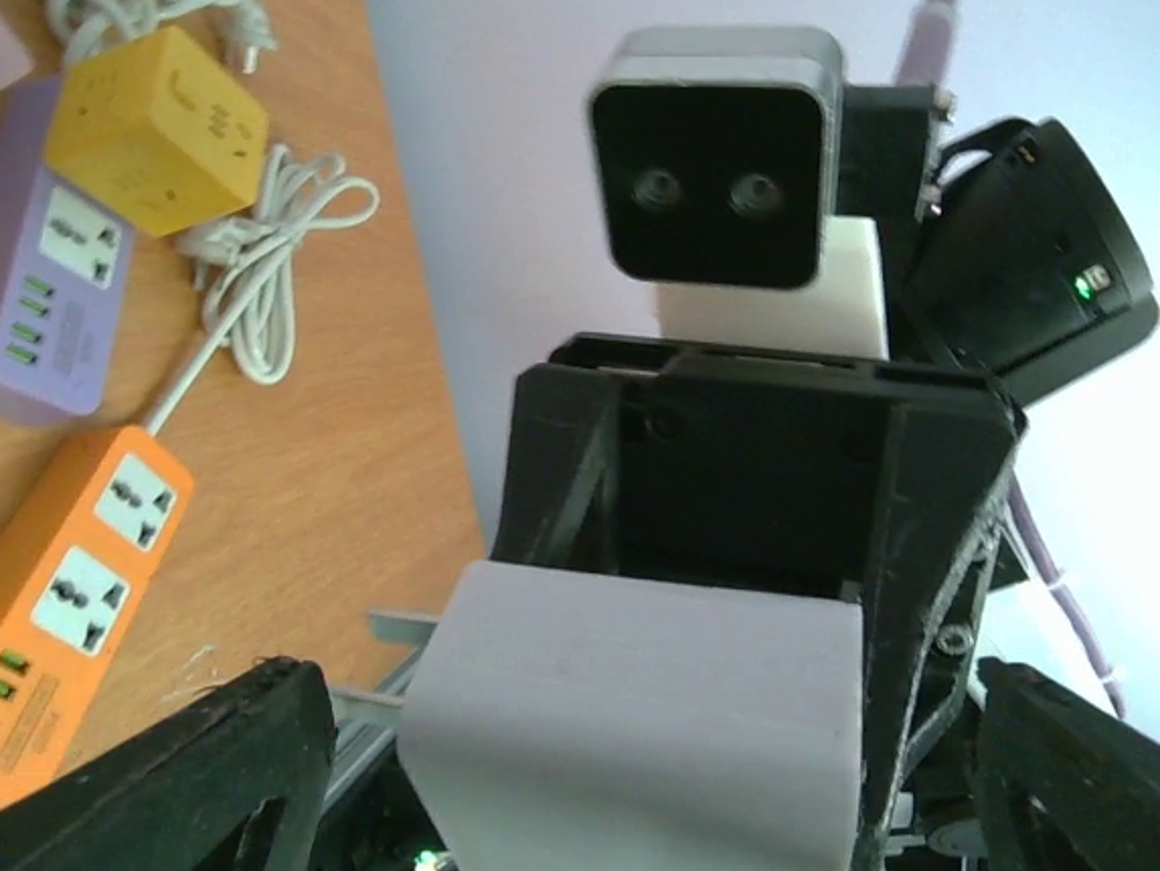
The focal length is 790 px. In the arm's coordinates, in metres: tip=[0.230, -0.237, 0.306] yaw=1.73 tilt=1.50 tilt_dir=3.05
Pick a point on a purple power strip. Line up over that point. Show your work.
Purple power strip: at (65, 246)
Where the gripper would land: (646, 702)
Offset right in the picture ≈ 0.002 m
Offset up in the picture ≈ 0.248 m
Picture right, in the arm's axes = (cos(yaw), sin(yaw)) = (cos(1.73), sin(1.73)) = (-0.159, 0.987)
Picture up, in the arm's axes = (-sin(yaw), cos(yaw)) = (-0.987, -0.159)
Move = offset right × picture right + offset up × picture up = 0.002 × (-0.159, 0.987) + 0.248 × (-0.987, -0.159) = (-0.245, -0.037) m
Target = tip + move = (0.230, -0.237) + (-0.245, -0.037) = (-0.015, -0.274) m
Length of the move = √((-0.245)² + (-0.037)²) = 0.248 m
Lined up already (within 0.02 m)? 0.248 ≥ 0.02, so no
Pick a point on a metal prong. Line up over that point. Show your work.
Metal prong: at (375, 709)
Where the gripper would land: (646, 702)
Offset right in the picture ≈ 0.000 m
Offset up in the picture ≈ 0.004 m
Picture right, in the arm's axes = (cos(yaw), sin(yaw)) = (cos(1.73), sin(1.73)) = (-0.159, 0.987)
Picture up, in the arm's axes = (-sin(yaw), cos(yaw)) = (-0.987, -0.159)
Move = offset right × picture right + offset up × picture up = 0.000 × (-0.159, 0.987) + 0.004 × (-0.987, -0.159) = (-0.004, -0.001) m
Target = tip + move = (0.230, -0.237) + (-0.004, -0.001) = (0.226, -0.238) m
Length of the move = √((-0.004)² + (-0.001)²) = 0.004 m
Lined up already (within 0.02 m)? 0.004 < 0.02, so yes
